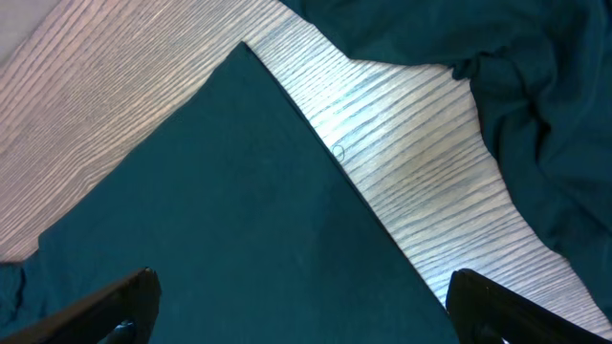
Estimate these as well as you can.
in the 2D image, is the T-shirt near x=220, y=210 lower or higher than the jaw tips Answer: higher
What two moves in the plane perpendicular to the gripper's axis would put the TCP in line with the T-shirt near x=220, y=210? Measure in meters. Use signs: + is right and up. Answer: [-0.084, -0.094]
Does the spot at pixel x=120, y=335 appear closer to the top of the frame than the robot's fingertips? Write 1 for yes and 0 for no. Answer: 0
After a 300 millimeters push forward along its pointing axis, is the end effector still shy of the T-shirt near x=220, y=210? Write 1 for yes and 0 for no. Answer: 0
